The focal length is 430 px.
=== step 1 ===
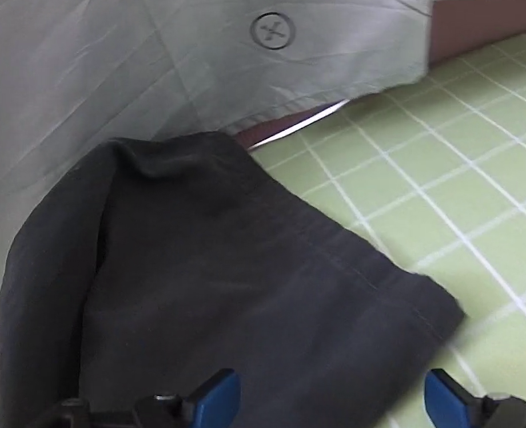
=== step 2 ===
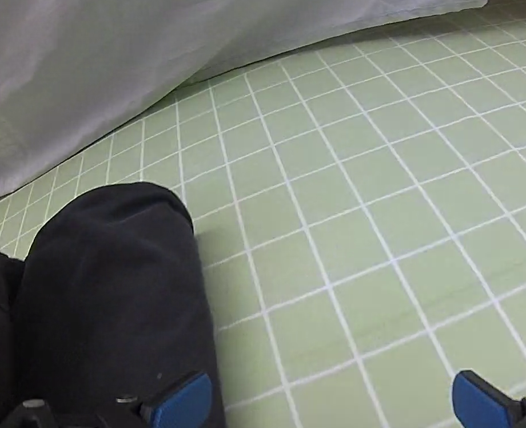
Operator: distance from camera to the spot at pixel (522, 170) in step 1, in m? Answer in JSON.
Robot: {"value_m": 0.265}
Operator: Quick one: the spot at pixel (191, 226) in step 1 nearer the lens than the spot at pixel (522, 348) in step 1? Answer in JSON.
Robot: {"value": false}
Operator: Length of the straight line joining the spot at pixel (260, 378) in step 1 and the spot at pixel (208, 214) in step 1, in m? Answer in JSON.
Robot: {"value_m": 0.128}
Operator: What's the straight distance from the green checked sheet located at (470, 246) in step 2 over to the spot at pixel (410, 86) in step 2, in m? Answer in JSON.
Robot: {"value_m": 0.178}
